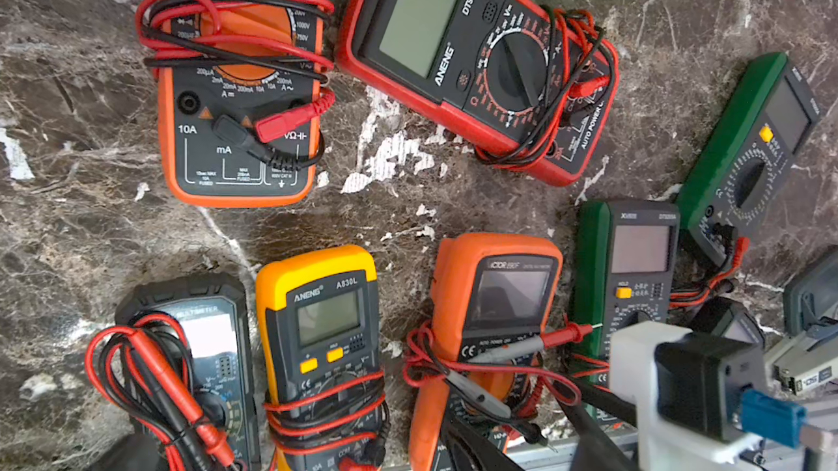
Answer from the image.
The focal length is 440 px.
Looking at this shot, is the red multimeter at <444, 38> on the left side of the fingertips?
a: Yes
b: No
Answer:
b
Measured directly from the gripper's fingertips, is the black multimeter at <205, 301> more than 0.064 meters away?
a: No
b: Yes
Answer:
b
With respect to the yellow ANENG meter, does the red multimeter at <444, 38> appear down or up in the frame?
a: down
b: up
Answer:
b
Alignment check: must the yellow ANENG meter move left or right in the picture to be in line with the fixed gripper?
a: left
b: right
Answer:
b
